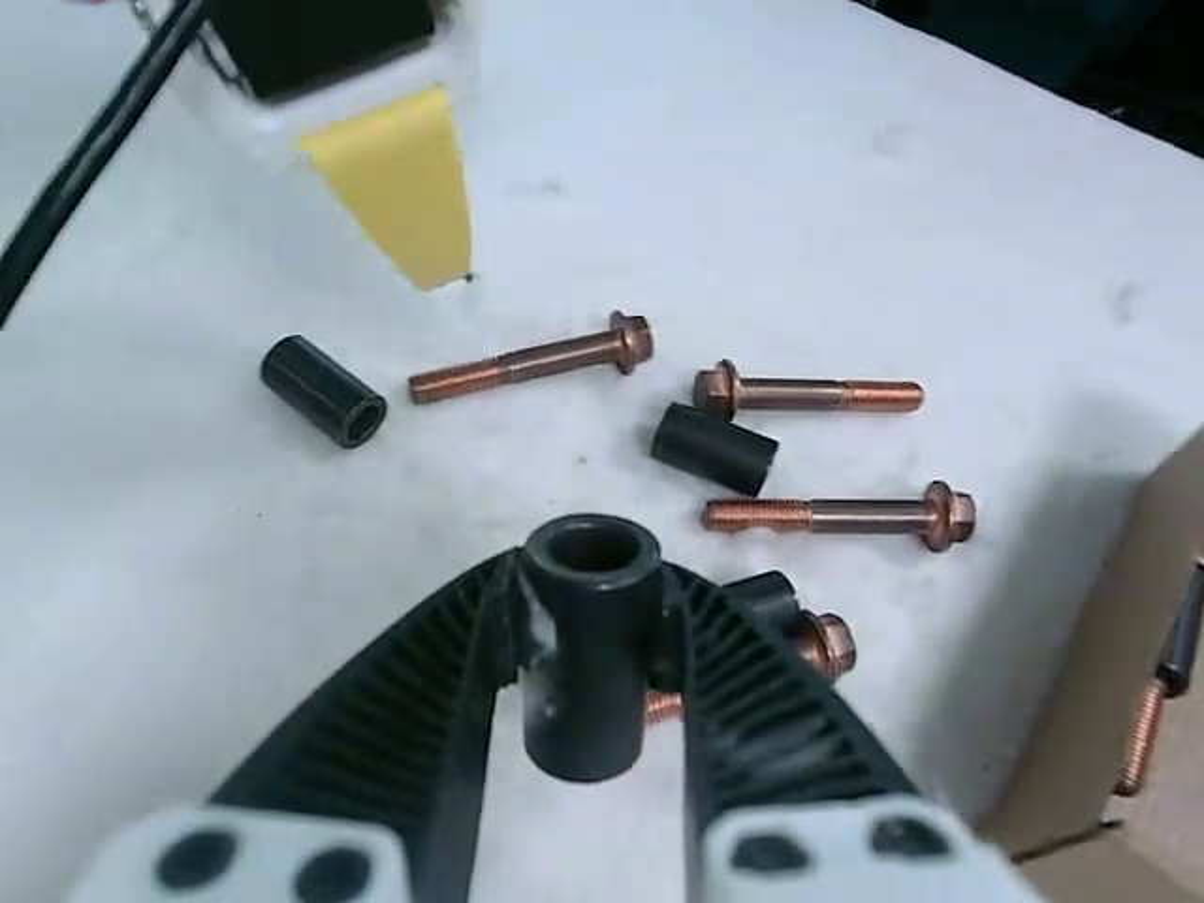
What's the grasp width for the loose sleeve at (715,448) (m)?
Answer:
About 0.016 metres across.
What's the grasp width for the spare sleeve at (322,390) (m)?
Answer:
About 0.017 metres across.
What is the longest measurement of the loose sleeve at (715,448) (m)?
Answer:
My estimate is 0.033 metres.
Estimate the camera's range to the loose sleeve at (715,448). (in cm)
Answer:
Maybe 23.4 centimetres.
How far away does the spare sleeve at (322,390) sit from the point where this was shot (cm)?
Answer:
Roughly 22.9 centimetres.
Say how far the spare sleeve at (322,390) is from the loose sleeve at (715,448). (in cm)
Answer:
Looks like 10.8 centimetres.
